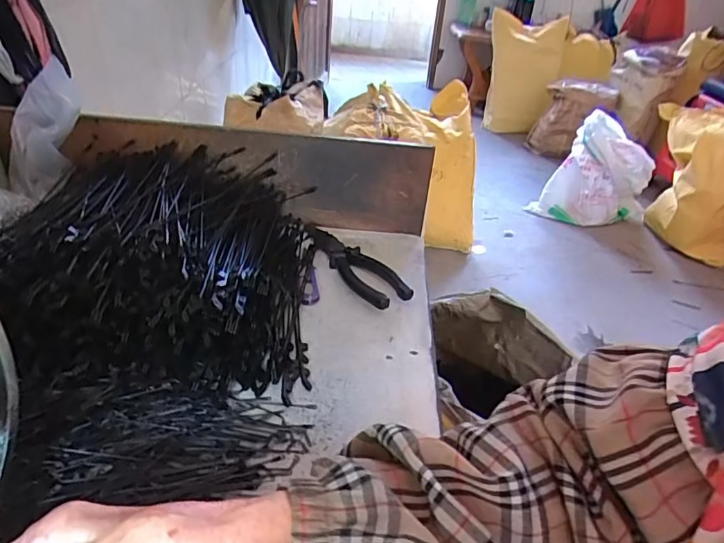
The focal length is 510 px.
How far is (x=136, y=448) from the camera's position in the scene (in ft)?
1.135

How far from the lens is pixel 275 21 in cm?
224.0

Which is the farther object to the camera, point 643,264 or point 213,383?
point 643,264

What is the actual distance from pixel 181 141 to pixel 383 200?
0.813 feet

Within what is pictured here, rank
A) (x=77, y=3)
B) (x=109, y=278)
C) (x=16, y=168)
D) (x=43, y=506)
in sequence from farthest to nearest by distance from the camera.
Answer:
(x=77, y=3)
(x=16, y=168)
(x=109, y=278)
(x=43, y=506)

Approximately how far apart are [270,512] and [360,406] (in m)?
0.182

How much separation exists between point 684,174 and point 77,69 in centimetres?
232.6

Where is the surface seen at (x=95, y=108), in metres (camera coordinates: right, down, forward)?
(-0.638, -0.390, 1.219)

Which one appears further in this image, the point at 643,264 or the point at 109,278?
the point at 643,264

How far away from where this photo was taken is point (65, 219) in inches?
17.70

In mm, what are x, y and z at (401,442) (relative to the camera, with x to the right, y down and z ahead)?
(20, 87, 261)

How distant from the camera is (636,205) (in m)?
2.517

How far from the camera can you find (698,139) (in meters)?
2.220

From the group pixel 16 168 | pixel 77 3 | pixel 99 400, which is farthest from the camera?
pixel 77 3

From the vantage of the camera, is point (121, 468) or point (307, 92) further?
point (307, 92)

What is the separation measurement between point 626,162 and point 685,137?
0.265m

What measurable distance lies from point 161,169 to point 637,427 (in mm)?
479

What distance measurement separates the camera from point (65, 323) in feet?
1.244

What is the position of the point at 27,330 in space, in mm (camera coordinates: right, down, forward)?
(-254, 45, 386)

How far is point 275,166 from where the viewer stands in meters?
0.602

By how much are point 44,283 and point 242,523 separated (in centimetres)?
28.2

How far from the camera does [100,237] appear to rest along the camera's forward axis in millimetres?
427

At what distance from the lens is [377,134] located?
4.908 ft
